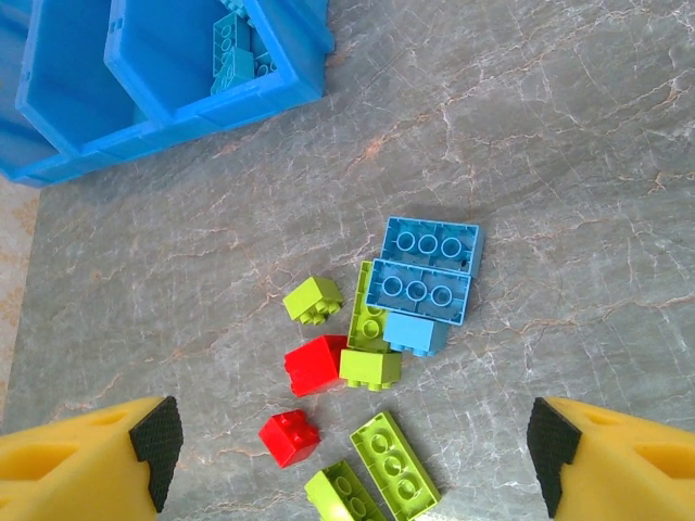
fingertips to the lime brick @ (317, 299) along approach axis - 19 cm
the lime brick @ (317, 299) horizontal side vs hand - Left
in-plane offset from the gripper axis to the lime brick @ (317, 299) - Left: 2 cm, down: 9 cm
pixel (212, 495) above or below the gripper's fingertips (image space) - Below
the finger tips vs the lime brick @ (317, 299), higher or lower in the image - Lower
